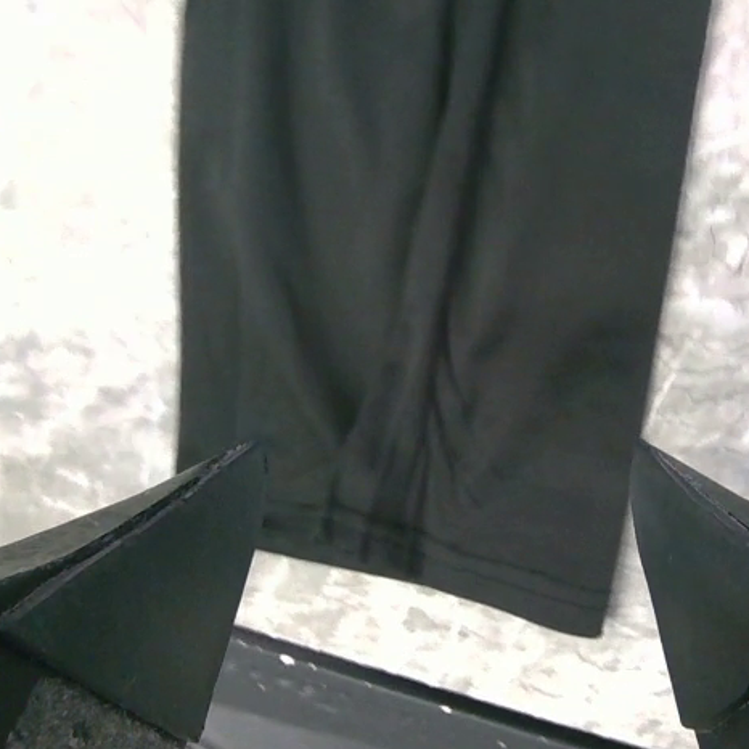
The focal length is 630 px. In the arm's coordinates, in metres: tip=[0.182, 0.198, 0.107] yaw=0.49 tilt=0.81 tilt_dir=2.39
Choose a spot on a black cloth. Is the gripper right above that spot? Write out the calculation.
Black cloth: at (431, 185)
Where the gripper would land: (541, 402)
Offset right in the image ≈ -0.044 m
Offset up in the image ≈ 0.083 m
Image right, in the arm's axes = (cos(yaw), sin(yaw)) = (cos(0.49), sin(0.49)) = (0.882, 0.471)
Image up, in the arm's axes = (-sin(yaw), cos(yaw)) = (-0.471, 0.882)
Move = offset right × image right + offset up × image up = -0.044 × (0.882, 0.471) + 0.083 × (-0.471, 0.882) = (-0.078, 0.052) m
New position = tip + move = (0.182, 0.198) + (-0.078, 0.052) = (0.104, 0.250) m
Distance to move = √((-0.078)² + 0.052²) = 0.094 m
Lined up (within 0.02 m)? 0.094 ≥ 0.02, so no
